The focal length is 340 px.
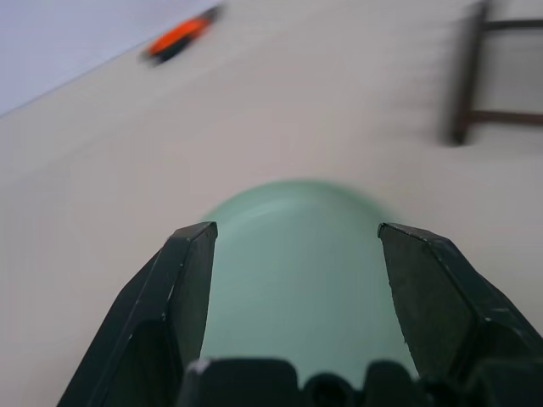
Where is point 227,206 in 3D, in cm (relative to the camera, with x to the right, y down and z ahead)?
(-3.9, 0.1, 29.5)

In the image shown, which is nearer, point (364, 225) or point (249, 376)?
point (249, 376)

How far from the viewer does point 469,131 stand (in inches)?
11.05

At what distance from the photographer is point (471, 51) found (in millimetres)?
327

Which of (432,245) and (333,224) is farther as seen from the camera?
(333,224)

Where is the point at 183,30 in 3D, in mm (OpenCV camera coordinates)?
(-137, -274, 515)

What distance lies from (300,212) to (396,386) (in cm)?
22.7

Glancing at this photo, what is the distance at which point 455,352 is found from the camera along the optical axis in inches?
2.57

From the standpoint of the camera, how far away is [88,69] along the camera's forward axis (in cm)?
54.1

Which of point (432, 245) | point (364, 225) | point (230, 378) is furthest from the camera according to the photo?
point (364, 225)

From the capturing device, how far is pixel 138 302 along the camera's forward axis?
6.3cm

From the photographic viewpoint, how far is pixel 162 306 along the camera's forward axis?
62mm

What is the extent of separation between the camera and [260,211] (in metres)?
0.289

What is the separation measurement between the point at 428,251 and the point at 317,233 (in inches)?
7.47

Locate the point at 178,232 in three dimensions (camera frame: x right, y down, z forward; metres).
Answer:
(-0.024, 0.007, 0.085)

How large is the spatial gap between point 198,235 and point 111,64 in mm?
568

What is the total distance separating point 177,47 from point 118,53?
12.0cm

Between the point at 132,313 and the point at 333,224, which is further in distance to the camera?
the point at 333,224

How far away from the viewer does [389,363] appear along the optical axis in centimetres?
5.9

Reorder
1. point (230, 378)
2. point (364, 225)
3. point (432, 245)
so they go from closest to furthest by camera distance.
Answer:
1. point (230, 378)
2. point (432, 245)
3. point (364, 225)

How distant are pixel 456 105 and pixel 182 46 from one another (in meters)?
0.401

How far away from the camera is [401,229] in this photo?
0.093 m

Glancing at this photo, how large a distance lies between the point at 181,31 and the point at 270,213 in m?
0.385
